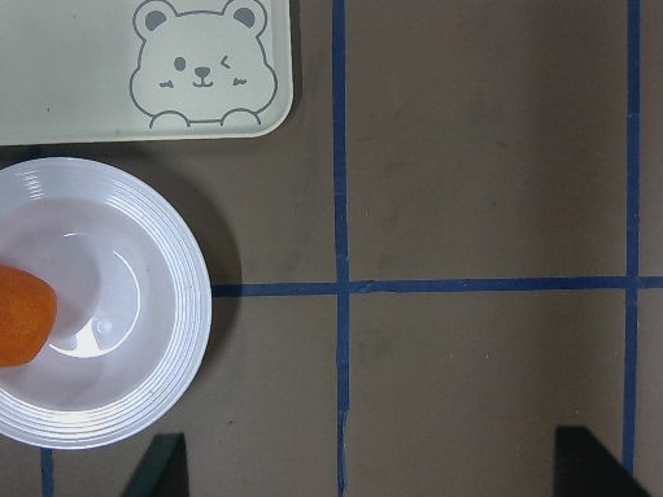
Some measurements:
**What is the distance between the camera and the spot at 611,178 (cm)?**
Roughly 48.7 cm.

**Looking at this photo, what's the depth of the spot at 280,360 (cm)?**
I'd estimate 49.6 cm.

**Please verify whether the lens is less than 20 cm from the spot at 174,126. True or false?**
False

